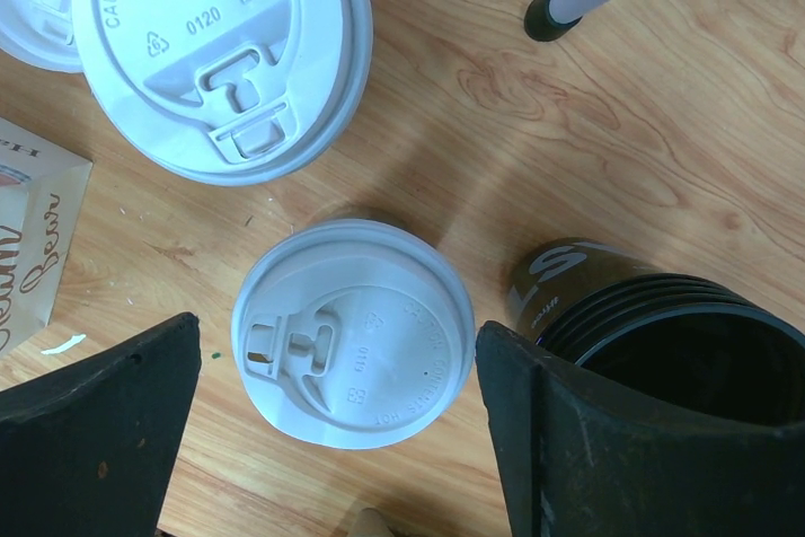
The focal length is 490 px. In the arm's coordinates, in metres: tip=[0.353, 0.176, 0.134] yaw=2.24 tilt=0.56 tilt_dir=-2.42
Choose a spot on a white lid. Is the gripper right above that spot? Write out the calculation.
White lid: pixel (352, 322)
Going straight down, the gripper lands at: (340, 307)
Offset right in the image ≈ 0.003 m
Offset up in the image ≈ -0.005 m
Image right, in the arm's axes = (cos(yaw), sin(yaw)) = (cos(2.24), sin(2.24)) = (-0.620, 0.784)
Image up, in the arm's axes = (-sin(yaw), cos(yaw)) = (-0.784, -0.620)
Move = offset right × image right + offset up × image up = 0.003 × (-0.620, 0.784) + (-0.005) × (-0.784, -0.620) = (0.002, 0.005) m
Goal = tip + move = (0.353, 0.176) + (0.002, 0.005) = (0.355, 0.181) m
Length of the move = √(0.002² + 0.005²) = 0.005 m
Lined up (within 0.02 m)? 0.005 < 0.02, so yes
